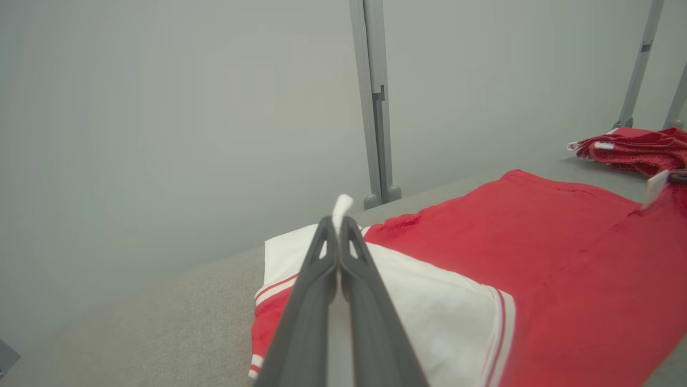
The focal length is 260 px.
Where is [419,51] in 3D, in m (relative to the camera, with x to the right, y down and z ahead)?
(0.174, -0.350, 0.598)

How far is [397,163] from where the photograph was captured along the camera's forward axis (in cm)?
71.1

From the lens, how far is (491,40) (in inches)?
25.11

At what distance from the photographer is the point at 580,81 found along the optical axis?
0.78m

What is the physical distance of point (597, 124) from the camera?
2.932 ft

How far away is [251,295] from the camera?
27.5cm

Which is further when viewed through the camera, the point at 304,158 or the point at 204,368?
the point at 304,158

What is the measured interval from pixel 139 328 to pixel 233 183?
1.165 ft

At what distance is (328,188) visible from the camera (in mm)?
658

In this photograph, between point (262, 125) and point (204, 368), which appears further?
point (262, 125)

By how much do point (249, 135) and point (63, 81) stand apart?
0.31 m

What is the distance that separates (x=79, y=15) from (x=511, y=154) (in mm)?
1054

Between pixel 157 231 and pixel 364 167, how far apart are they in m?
0.49

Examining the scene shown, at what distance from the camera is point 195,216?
1.884 feet

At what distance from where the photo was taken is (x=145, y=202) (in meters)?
0.53

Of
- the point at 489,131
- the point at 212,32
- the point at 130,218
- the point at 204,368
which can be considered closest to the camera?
the point at 204,368

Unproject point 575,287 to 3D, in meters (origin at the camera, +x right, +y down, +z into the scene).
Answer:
(0.191, 0.069, 0.210)
